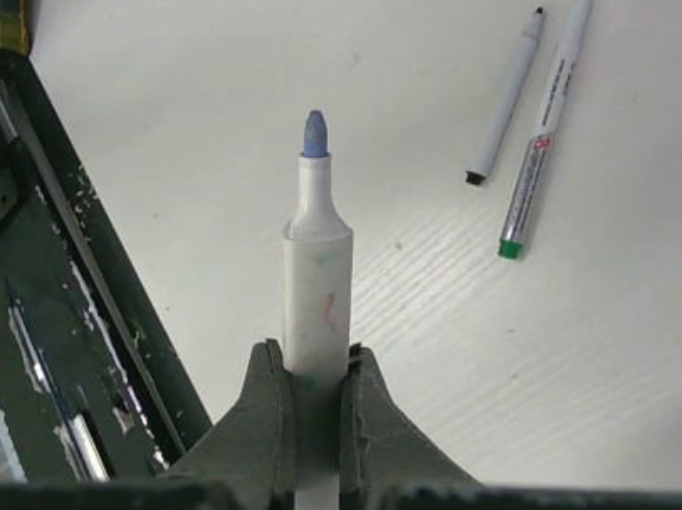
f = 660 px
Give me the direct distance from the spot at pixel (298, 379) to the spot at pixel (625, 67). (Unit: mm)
238 mm
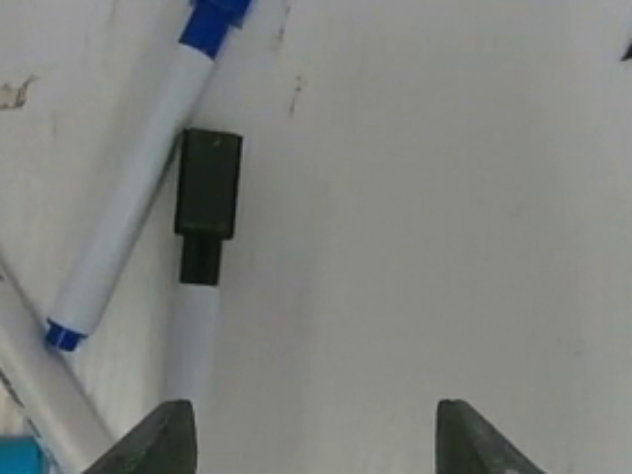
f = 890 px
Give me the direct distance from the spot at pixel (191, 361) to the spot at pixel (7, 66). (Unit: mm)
76 mm
